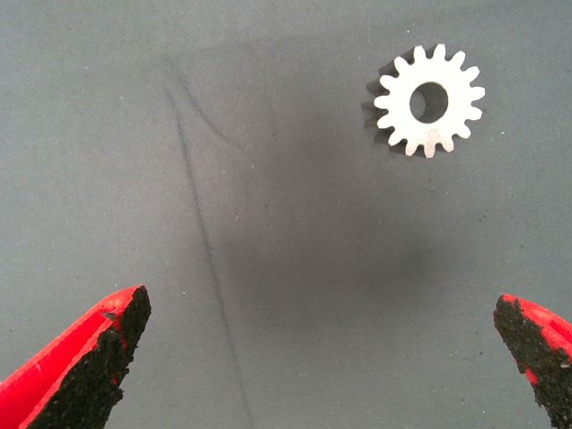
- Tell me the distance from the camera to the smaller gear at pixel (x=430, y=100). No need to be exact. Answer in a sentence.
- The camera is separated from the smaller gear at pixel (x=430, y=100) by 161 mm.
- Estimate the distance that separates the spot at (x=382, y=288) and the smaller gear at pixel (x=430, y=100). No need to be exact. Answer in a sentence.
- The 3D distance between the spot at (x=382, y=288) and the smaller gear at pixel (x=430, y=100) comes to 97 mm.
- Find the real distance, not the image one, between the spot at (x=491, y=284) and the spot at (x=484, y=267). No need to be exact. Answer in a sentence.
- The distance from the spot at (x=491, y=284) to the spot at (x=484, y=267) is 11 mm.
